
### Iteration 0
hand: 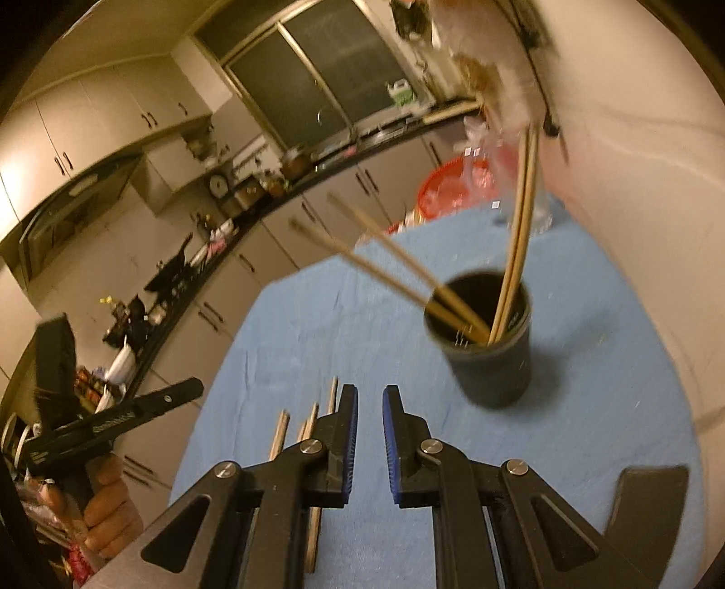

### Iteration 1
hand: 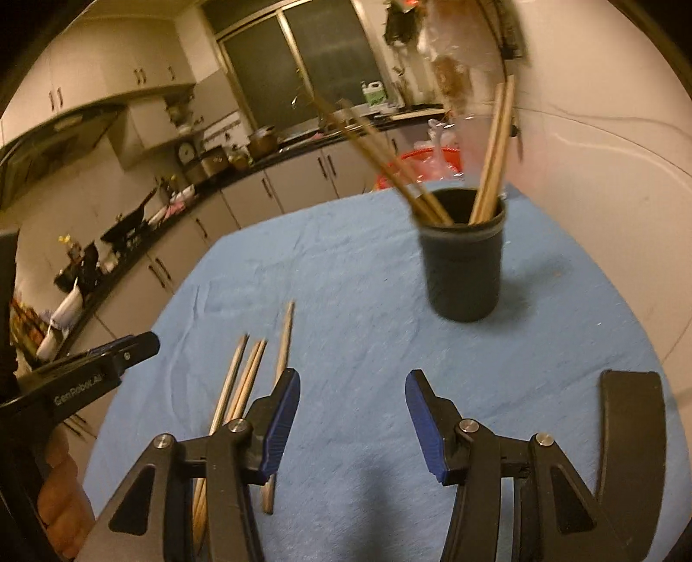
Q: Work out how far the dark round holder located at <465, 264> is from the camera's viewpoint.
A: 7.3 in.
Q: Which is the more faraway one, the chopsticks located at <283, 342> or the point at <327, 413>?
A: The chopsticks located at <283, 342>.
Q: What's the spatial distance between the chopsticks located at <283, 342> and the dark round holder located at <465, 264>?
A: 7.5 in.
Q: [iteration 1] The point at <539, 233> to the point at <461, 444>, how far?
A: 13.3 in.
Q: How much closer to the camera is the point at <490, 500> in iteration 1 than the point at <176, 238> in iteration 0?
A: 58.1 in.
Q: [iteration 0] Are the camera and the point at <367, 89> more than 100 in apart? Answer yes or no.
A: No.
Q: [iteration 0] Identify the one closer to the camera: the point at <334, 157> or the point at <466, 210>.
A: The point at <466, 210>.
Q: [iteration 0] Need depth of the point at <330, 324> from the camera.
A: 17.3 in.
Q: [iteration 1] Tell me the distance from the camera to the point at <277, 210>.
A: 61.4 in.
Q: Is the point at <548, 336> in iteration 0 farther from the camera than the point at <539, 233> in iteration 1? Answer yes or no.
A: No.
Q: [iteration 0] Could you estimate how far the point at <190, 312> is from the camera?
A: 41.8 in.
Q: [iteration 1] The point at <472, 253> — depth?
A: 7.0 in.
